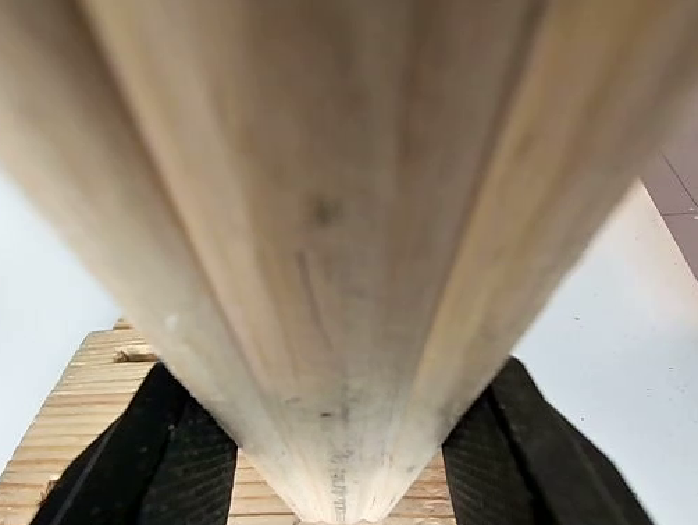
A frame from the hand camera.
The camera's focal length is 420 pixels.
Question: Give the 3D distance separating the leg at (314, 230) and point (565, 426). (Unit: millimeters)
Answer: 48 millimeters

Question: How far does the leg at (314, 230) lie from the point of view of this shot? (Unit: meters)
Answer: 0.040 meters

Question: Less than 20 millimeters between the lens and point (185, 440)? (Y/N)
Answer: N

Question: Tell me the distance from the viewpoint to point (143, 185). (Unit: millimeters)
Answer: 38 millimeters

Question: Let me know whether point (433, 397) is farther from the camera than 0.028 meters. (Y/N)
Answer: Y

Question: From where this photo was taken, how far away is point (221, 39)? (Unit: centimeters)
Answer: 3.2 centimeters

